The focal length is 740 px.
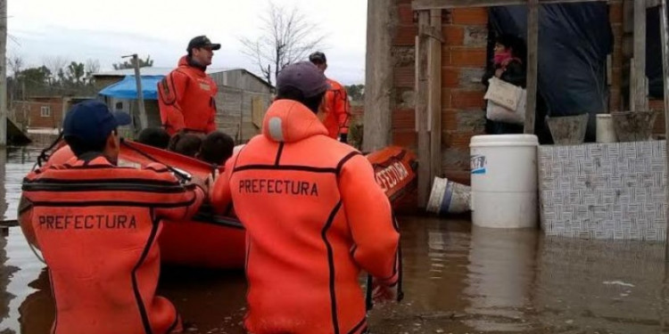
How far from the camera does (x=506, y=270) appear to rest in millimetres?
5207

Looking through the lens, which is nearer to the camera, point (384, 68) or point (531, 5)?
point (531, 5)

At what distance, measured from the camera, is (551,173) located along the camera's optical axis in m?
6.76

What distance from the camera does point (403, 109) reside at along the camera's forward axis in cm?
873

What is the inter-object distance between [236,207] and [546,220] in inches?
181

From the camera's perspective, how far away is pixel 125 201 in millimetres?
2943

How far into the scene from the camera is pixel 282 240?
2672 millimetres

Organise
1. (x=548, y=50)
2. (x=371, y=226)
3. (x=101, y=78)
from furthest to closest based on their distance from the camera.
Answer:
(x=101, y=78) → (x=548, y=50) → (x=371, y=226)

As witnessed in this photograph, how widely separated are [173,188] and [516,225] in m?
4.70

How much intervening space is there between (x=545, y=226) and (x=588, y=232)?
38cm

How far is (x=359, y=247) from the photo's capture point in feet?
8.59

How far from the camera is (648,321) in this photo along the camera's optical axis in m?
3.84

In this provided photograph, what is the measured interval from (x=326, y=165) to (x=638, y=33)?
18.3ft

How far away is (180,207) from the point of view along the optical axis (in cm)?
316

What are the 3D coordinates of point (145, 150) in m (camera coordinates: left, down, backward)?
(1.17, -0.10, -4.56)

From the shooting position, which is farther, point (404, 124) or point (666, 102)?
point (404, 124)

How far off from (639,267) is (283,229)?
354cm

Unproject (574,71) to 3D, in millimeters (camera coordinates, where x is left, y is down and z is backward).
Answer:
(-2710, -1080, -8344)

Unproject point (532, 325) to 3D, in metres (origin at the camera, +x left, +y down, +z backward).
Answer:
(-1.02, 0.81, -3.79)

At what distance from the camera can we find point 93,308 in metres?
2.94

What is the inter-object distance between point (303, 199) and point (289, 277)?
291 millimetres

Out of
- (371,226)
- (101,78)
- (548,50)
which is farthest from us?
(101,78)

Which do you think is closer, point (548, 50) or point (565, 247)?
point (565, 247)
